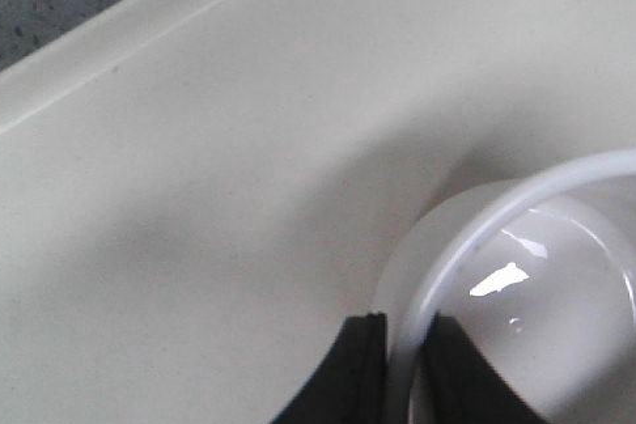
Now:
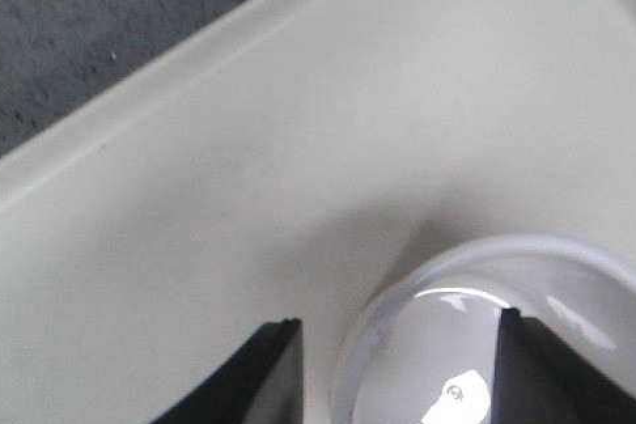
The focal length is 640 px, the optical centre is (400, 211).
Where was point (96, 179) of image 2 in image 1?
[106, 109]
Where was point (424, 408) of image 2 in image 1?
hidden
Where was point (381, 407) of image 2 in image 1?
hidden
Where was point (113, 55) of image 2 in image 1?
out of view
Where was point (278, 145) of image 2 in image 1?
[319, 77]
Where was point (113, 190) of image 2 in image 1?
[126, 122]
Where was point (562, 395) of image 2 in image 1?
on the gripper
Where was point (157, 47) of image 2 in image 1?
out of view
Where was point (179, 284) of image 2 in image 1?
[201, 235]
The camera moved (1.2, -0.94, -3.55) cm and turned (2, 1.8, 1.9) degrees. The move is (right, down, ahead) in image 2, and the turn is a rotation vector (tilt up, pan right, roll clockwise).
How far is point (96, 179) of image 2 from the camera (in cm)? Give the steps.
Match in image 1: (106, 109)
Lens distortion: small
With the camera's turn undone = (106, 109) rotated by (-2, -1.8, -1.9) degrees = (80, 141)
Parallax in y = 141 - 179 = -38 px
Pixels from centre = 141 - 211 = -70 px
Depth = (focal length * move down - pixels from centre * move ahead) / parallax = (640 * (-0.94) - (-70) * (-3.55)) / (-38) = (-601.6 - 248.5) / (-38) = -850.1 / (-38) = 22.4 cm
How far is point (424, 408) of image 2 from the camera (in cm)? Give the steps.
Match in image 1: hidden, so can't triangulate
Estimated depth ~ 23.1 cm
